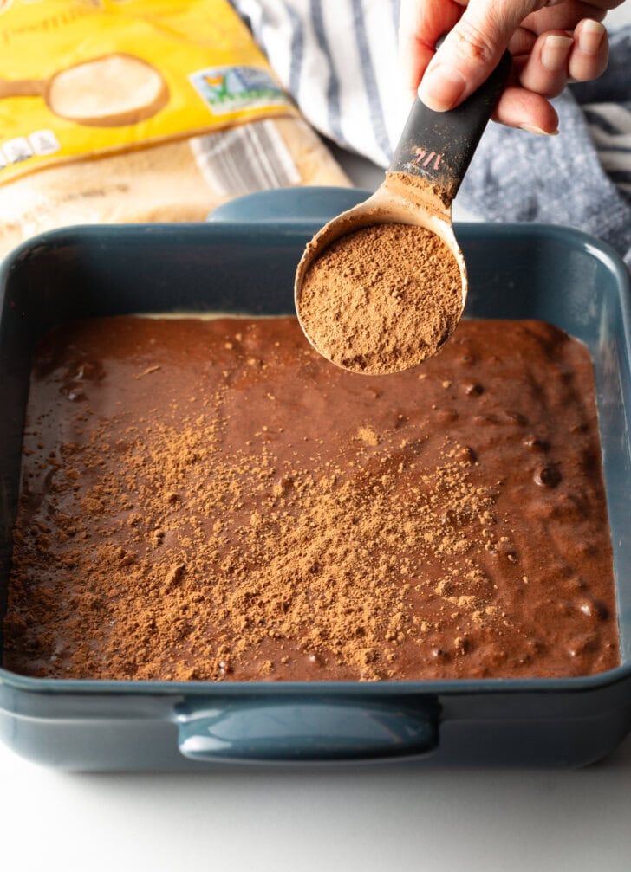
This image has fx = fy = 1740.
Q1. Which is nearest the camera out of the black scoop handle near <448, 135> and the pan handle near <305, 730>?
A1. the pan handle

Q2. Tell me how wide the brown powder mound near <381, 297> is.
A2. approx. 53mm

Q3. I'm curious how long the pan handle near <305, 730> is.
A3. approx. 80mm

